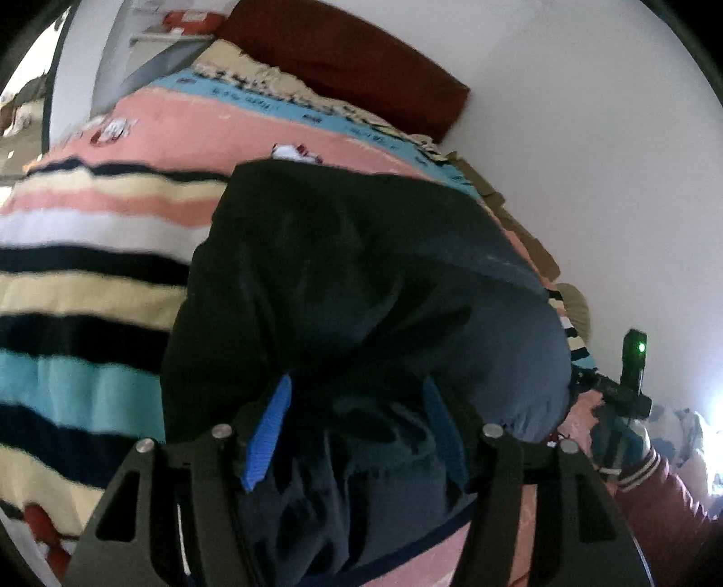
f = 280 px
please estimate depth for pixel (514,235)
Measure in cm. The depth is 102.8 cm.
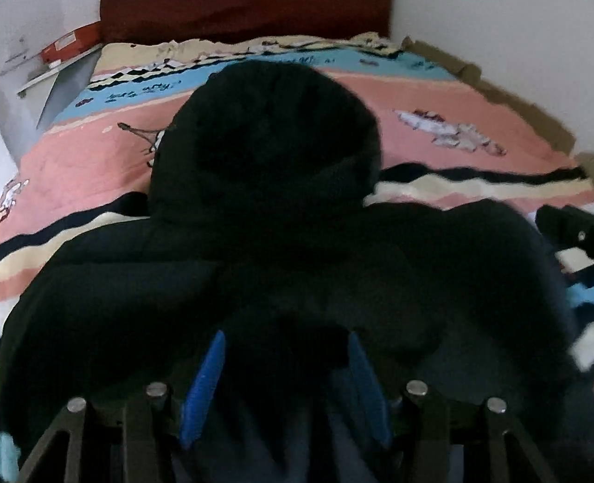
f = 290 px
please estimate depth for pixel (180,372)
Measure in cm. The depth is 8.0 cm.
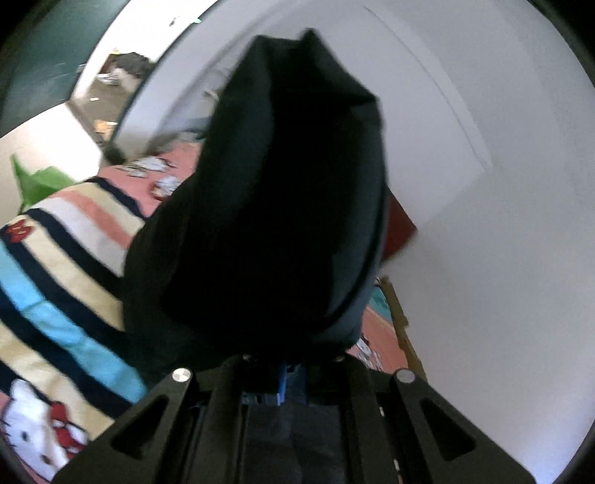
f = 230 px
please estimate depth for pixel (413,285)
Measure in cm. The depth is 149.5 cm.
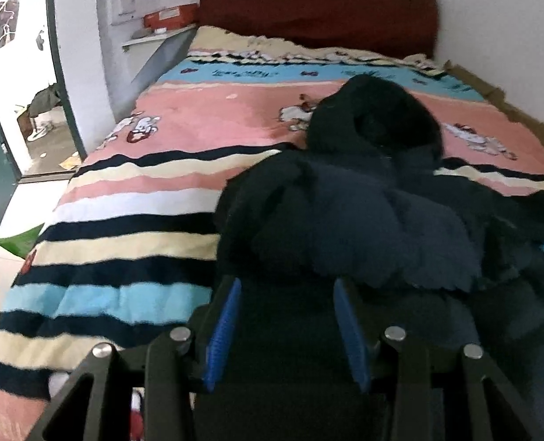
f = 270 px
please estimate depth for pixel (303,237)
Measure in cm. The depth is 25.2 cm.
